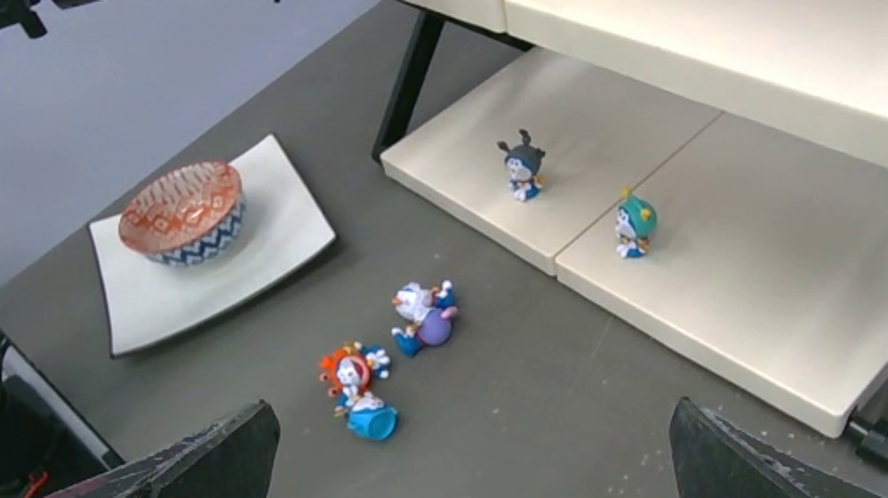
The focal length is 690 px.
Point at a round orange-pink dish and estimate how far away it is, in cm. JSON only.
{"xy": [183, 211], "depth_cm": 64.9}
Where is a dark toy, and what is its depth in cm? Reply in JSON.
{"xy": [526, 168], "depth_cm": 54.2}
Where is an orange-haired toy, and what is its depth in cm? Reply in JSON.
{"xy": [354, 387], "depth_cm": 49.6}
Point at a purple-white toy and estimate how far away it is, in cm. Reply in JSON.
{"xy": [425, 316], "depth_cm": 51.2}
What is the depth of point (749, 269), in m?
0.472
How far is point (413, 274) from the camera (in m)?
0.579
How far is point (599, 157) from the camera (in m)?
0.582
